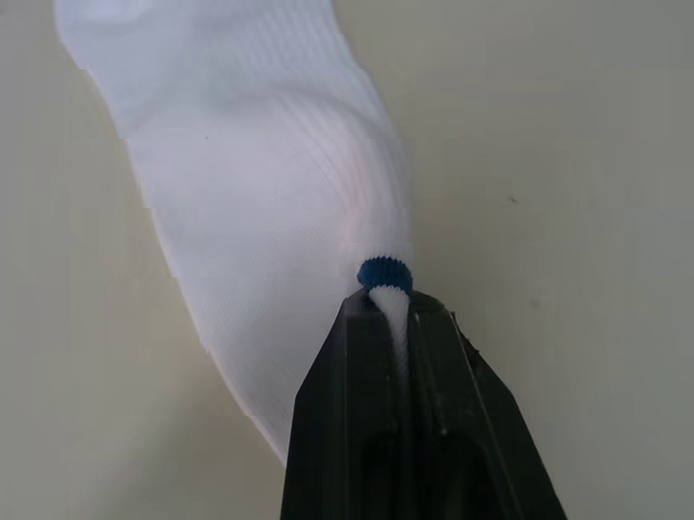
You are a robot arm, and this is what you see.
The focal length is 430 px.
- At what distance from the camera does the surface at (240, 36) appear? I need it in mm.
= 130
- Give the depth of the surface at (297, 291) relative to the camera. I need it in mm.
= 104
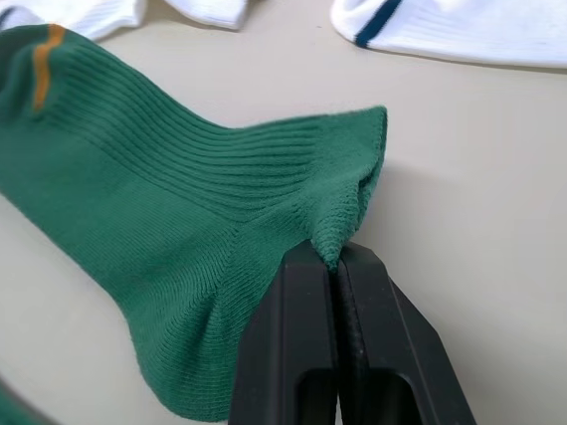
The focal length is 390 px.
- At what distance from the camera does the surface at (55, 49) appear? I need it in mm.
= 165
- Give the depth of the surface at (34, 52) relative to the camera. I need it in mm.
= 169
